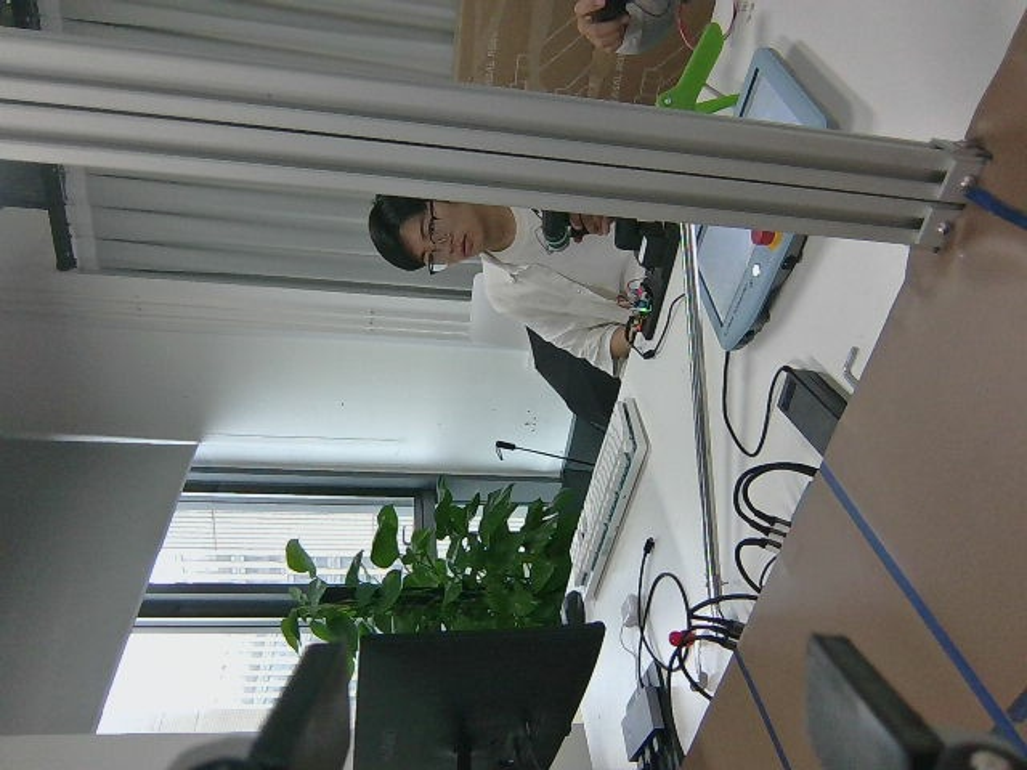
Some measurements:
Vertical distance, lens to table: 0.366 m
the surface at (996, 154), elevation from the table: 0.000 m
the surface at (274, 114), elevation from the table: 0.426 m
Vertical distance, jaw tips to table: 0.323 m
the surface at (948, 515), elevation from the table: 0.000 m
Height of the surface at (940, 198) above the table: 0.024 m
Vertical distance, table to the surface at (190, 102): 0.469 m
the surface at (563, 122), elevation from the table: 0.272 m
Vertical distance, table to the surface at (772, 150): 0.145 m
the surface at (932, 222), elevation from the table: 0.022 m
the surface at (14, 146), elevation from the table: 0.560 m
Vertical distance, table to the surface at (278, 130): 0.425 m
